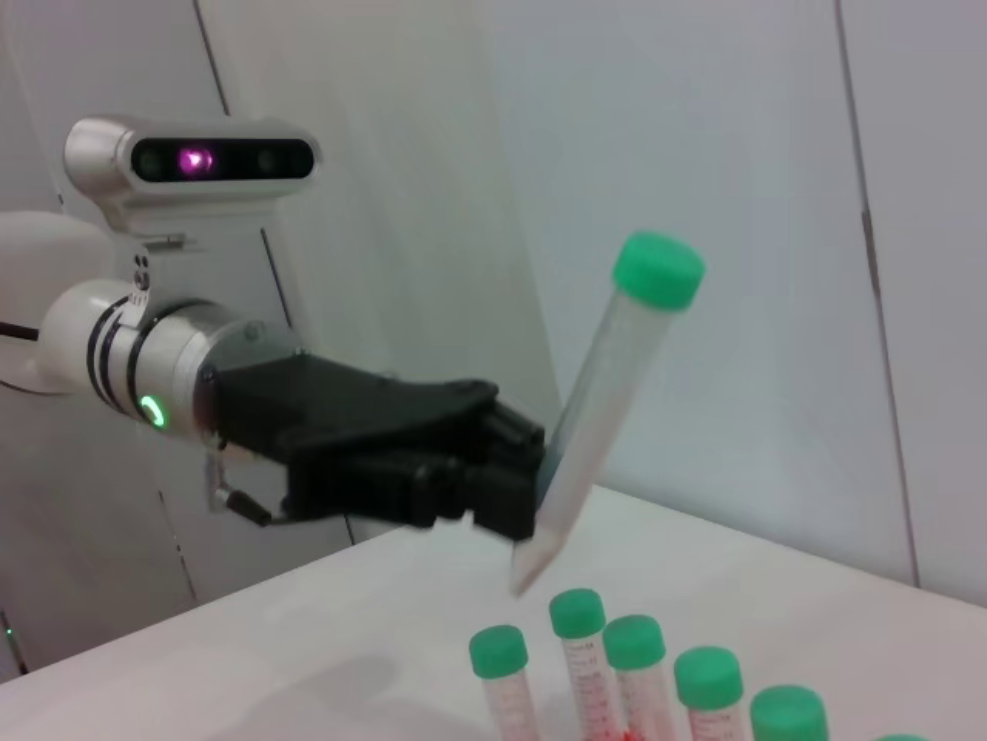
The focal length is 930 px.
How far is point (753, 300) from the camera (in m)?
0.632
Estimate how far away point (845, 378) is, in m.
0.582
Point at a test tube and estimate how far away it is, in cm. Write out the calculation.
Pixel: (633, 639)
Edges: (618, 684), (664, 675)
Size in pixels = sqrt((664 - 618)**2 + (684 - 675)**2) = 47 px
Actual size ~ 1.5 cm
Depth = focal length * actual size / size in pixels = 930 * 1.5 / 47 = 29.7 cm
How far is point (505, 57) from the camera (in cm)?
80.7
